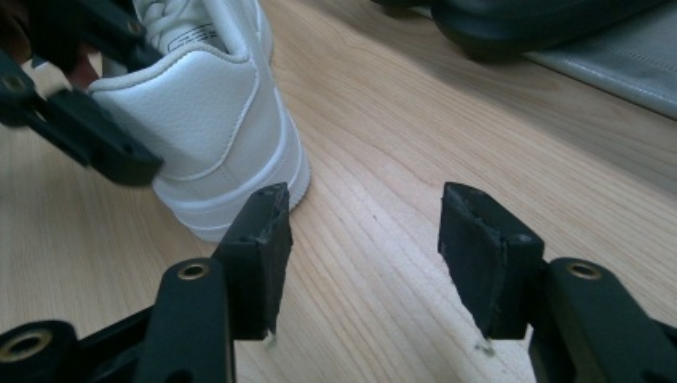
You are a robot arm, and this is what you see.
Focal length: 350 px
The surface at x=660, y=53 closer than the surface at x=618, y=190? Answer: No
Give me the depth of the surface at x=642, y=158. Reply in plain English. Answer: The surface at x=642, y=158 has a depth from the camera of 161 mm.
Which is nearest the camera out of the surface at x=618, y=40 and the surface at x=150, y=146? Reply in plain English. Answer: Weighing the surface at x=618, y=40 against the surface at x=150, y=146 for camera distance, the nearer is the surface at x=150, y=146.
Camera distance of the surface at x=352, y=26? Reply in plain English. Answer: The camera depth at the surface at x=352, y=26 is 282 mm.
